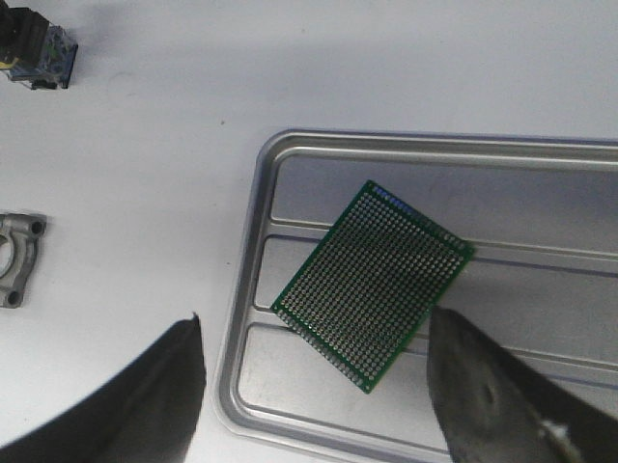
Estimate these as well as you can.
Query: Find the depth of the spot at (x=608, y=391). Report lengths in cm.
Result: 19 cm
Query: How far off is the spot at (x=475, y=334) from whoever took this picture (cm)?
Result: 10 cm
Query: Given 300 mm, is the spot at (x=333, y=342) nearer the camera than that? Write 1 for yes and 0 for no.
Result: 1
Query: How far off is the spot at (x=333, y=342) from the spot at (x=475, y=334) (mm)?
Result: 129 mm
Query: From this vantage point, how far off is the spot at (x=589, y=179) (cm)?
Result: 21 cm
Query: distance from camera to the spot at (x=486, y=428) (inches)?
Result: 3 in
